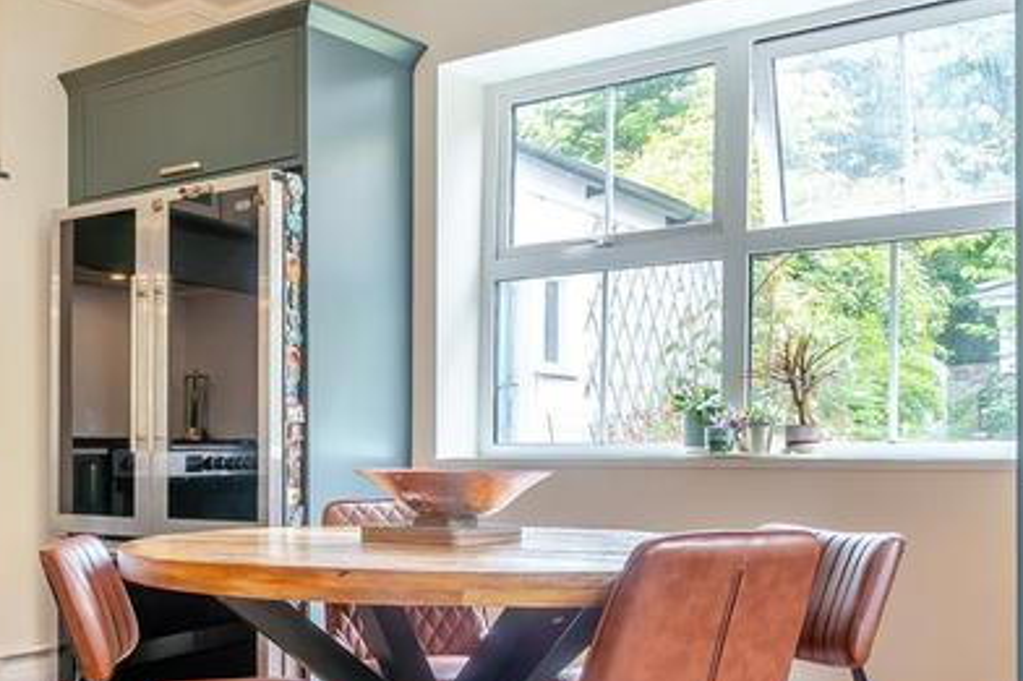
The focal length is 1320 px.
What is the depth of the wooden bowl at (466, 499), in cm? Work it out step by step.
Endpoints: (361, 474), (549, 474)
Actual size ≈ 37.4 cm
Size in the image = 549 − 361 = 188 px
Depth = focal length × actual size / size in the image = 1320 × 37.4 / 188 = 262.6 cm
